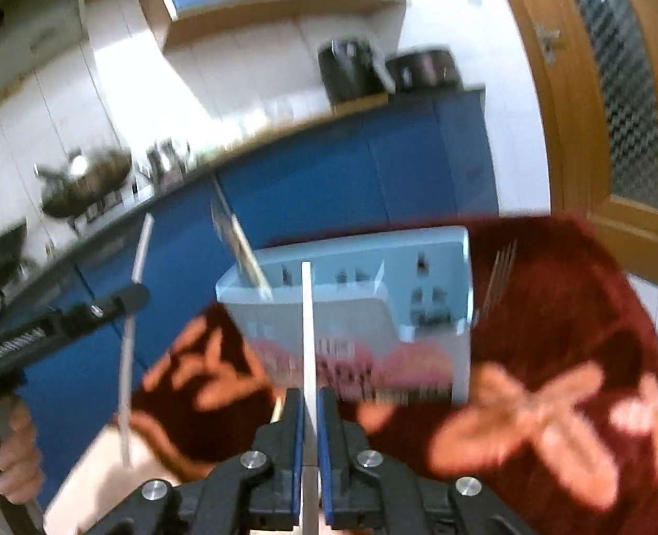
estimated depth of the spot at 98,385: 24.2in
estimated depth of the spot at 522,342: 9.5in
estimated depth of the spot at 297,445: 3.2in
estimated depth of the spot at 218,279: 30.1in
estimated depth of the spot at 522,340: 9.5in
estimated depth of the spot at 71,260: 21.4in
